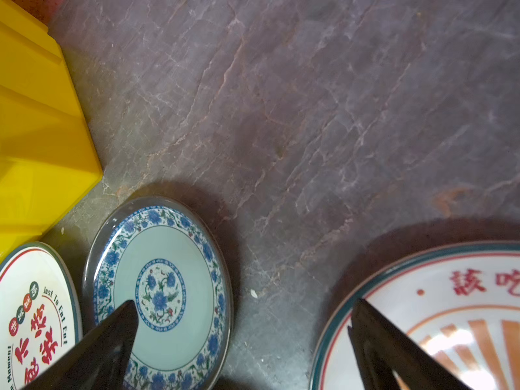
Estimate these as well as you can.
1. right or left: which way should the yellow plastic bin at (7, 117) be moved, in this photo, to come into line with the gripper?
right
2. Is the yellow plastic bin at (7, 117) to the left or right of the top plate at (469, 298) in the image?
left
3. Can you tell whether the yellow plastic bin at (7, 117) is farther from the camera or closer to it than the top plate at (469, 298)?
farther
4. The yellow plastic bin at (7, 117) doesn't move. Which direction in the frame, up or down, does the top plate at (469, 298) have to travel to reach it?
up
